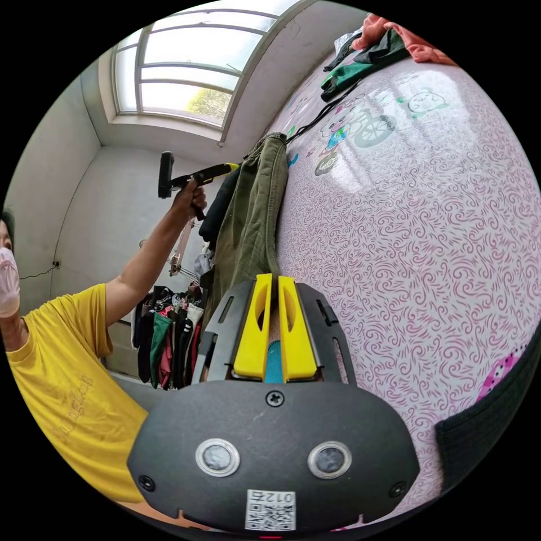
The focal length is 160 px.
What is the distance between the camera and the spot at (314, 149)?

27.8 cm from the camera.

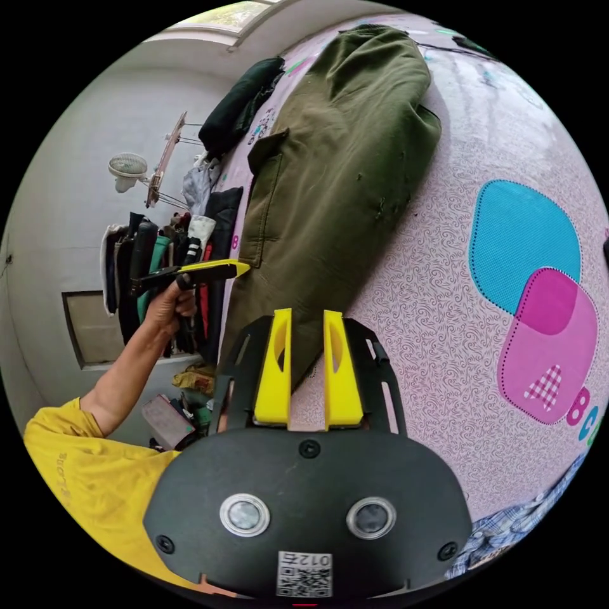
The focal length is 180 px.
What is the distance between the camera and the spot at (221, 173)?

76.8 cm from the camera.

